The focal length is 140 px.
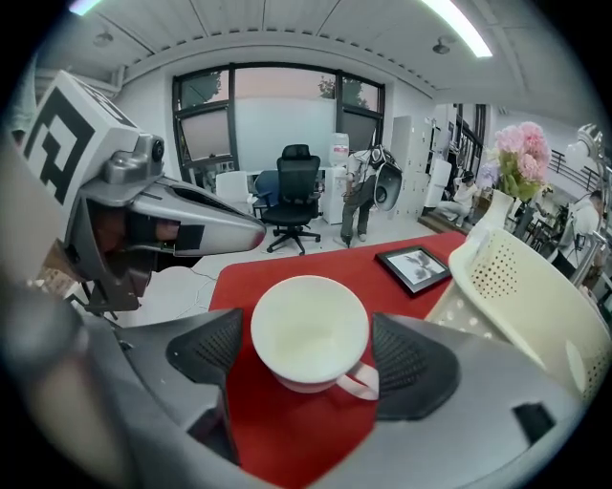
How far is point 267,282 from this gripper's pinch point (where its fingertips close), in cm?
14.6

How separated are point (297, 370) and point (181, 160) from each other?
3.022 meters

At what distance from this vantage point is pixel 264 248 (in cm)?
169.1

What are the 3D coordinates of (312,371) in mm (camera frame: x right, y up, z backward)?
(4, -71, -65)

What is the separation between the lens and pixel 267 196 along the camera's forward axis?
1.543m

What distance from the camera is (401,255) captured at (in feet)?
0.934

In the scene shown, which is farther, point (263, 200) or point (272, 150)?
point (272, 150)

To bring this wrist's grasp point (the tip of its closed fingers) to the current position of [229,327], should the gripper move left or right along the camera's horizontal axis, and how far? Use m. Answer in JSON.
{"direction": "left", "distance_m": 0.033}

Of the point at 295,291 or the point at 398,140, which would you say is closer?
the point at 295,291

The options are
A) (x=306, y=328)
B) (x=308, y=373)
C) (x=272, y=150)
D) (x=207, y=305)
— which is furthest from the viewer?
(x=272, y=150)

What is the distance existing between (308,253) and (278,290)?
1.512 m

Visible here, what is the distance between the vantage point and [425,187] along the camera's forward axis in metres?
2.189

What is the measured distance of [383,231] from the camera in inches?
80.37

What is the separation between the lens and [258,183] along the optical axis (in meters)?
1.904

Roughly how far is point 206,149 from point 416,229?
12.374 ft

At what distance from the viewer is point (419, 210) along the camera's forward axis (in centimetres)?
244.0

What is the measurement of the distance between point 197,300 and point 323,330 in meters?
1.457

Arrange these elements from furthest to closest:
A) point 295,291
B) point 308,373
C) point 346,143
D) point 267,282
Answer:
1. point 346,143
2. point 267,282
3. point 295,291
4. point 308,373

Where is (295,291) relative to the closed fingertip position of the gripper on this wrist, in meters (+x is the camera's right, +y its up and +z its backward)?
(-0.001, 0.014, -0.005)

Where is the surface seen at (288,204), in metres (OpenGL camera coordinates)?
(-0.212, 0.466, -1.704)

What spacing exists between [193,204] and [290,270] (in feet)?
0.665

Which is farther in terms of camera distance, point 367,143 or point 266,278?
point 367,143

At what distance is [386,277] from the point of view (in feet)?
0.805

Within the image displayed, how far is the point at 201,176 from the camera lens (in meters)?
2.051

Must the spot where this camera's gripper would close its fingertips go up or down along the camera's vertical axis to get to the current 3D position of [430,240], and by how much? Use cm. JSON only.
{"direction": "up", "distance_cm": 6.3}

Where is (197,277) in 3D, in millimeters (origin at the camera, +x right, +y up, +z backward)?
(-1125, -354, -1276)
